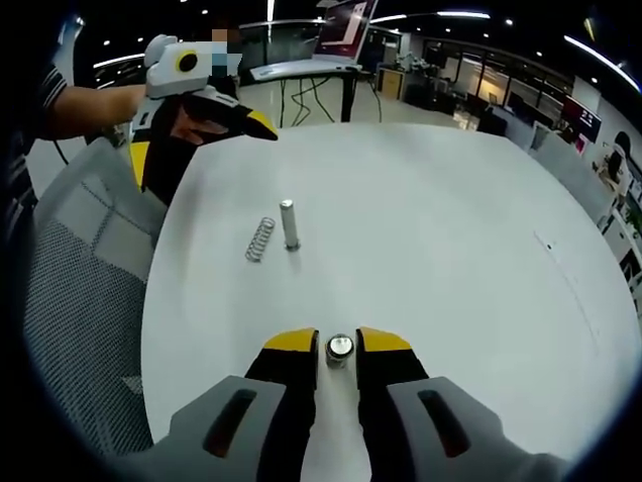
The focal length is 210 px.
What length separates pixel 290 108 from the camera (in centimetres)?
264.2

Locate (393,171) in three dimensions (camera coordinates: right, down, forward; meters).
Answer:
(0.118, -0.115, 0.325)

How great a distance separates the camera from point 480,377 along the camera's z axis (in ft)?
0.39

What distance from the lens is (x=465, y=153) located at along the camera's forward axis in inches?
16.38

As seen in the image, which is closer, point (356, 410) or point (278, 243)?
point (356, 410)

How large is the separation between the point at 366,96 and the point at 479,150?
3.87m

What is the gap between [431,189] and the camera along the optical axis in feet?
0.97

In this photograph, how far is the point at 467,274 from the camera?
192 mm

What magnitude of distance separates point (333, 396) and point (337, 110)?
10.355ft

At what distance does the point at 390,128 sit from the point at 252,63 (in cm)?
494.2

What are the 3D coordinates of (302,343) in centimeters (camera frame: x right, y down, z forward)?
(-0.9, 4.7, 9.0)

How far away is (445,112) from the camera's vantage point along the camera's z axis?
3.47 metres

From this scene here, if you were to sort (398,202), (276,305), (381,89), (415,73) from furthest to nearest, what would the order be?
(381,89) → (415,73) → (398,202) → (276,305)

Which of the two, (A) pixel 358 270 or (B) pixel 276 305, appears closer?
(B) pixel 276 305

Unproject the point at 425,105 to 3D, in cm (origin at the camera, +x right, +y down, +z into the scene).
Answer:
(221.8, -291.0, 351.9)

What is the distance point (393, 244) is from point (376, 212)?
0.05 metres

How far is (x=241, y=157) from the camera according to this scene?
36.4 cm

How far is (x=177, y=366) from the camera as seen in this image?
0.430 ft

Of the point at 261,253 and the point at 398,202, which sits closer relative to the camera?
the point at 261,253

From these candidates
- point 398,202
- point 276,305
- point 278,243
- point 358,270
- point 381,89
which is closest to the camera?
point 276,305

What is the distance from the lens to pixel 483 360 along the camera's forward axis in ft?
0.42

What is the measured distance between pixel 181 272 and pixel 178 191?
0.18 metres

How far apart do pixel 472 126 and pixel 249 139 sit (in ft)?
14.64
